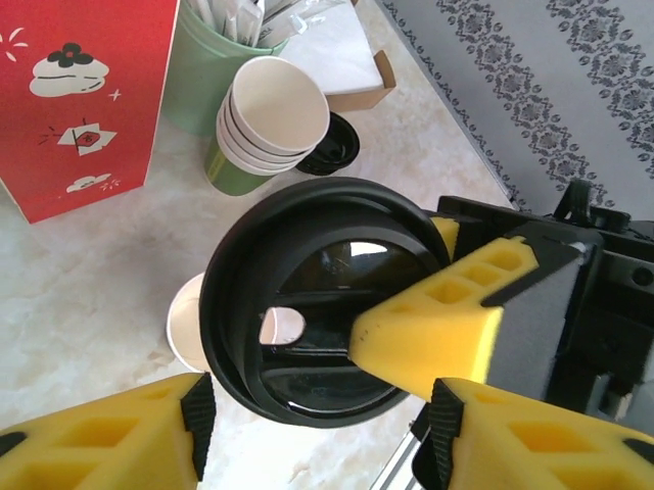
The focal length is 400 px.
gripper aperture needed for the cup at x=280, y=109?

3.4 inches

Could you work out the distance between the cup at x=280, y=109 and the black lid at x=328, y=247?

11.6 inches

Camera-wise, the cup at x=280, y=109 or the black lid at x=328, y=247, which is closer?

the black lid

